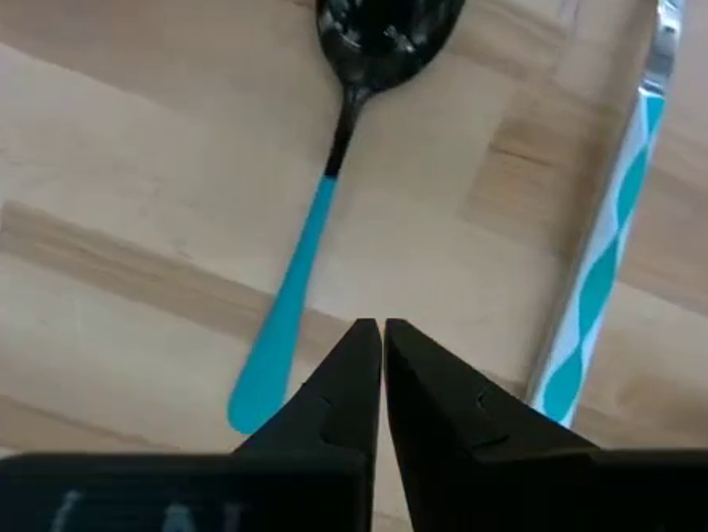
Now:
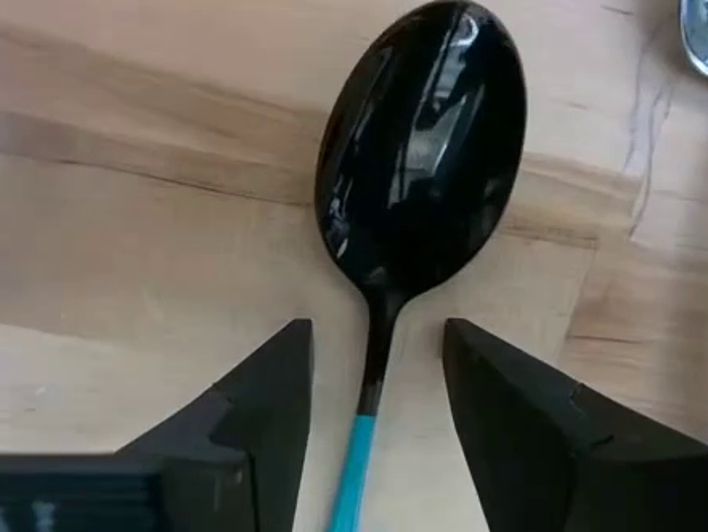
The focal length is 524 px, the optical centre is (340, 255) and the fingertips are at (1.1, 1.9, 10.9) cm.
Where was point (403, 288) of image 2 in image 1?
[371, 83]
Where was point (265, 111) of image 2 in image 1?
out of view
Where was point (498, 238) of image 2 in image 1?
[450, 57]
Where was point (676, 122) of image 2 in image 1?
out of view
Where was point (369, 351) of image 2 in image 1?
[338, 129]
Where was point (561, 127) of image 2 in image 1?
out of view
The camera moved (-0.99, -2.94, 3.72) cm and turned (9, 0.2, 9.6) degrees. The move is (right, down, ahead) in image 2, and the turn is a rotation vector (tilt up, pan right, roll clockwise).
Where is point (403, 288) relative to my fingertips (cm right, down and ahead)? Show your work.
Match in image 1: (371, 83)
Lens distortion: small
With the camera's turn undone = (371, 83) rotated by (-9, -0.2, -9.6) degrees = (347, 168)
Shift in y = 168 - 288 = -120 px
Pixels from centre = 168 - 255 = -87 px
Depth = (focal length × move down - pixels from centre × move ahead) / shift = (524 × (-2.94) - (-87) × 3.72) / (-120) = (-1540.56 - (-323.64)) / (-120) = -1216.92 / (-120) = 10.1 cm
Right of the camera = (x - centre x) × depth / focal length = (403 - 340) × 10.1 / 524 = 1.2 cm
Down from the camera = (y - centre y) × depth / focal length = (288 - 255) × 10.1 / 524 = 0.6 cm
From the fingertips = (right, down, depth) - fingertips = (1.2, 0.6, 10.1) - (1.1, 1.9, 10.9) = (0.1, -1.3, -0.8) cm
Between the fingers? maybe
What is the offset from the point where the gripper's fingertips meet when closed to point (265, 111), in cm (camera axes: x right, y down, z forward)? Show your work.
Match in image 1: out of view, so can't triangulate
Estimated depth ≈ 9.6 cm
Right of the camera = (x - centre x) × depth / focal length = (265 - 340) × 9.6 / 524 = -1.4 cm
Down from the camera = (y - centre y) × depth / focal length = (111 - 255) × 9.6 / 524 = -2.6 cm
From the fingertips = (right, down, depth) - fingertips = (-1.4, -2.6, 9.6) - (1.1, 1.9, 10.9) = (-2.5, -4.5, -1.3) cm
Between the fingers? no
